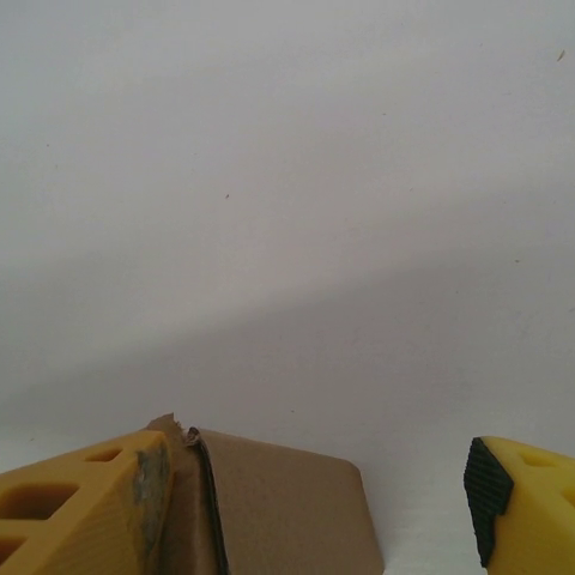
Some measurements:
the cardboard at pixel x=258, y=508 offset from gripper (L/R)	1.5 cm to the left
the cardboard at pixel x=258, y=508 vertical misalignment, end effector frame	1.9 cm down
